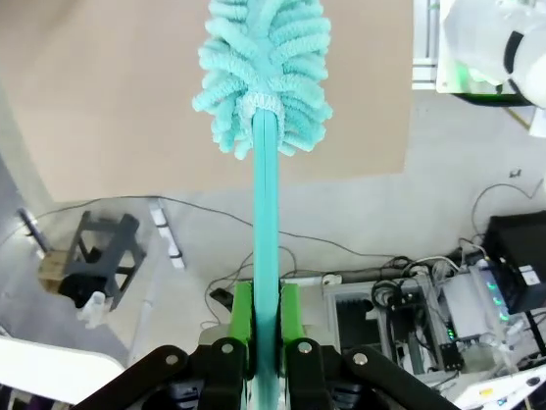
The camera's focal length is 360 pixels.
Estimate how far from the lens the surface at 40,229 is. -> 188 cm
Estimate how far from the lens the surface at 523,174 is. -> 148 cm
Estimate how far from the lens the surface at 460,343 is. -> 159 cm
Estimate how far from the lens the surface at 517,96 is. -> 43 cm
Estimate how far from the lens the surface at 442,389 is. -> 136 cm
Estimate how far from the lens the surface at 17,334 is. -> 269 cm
what depth is the surface at 226,6 at -> 14 cm
The surface at 226,6 is how far from the surface at 517,96? -> 49 cm
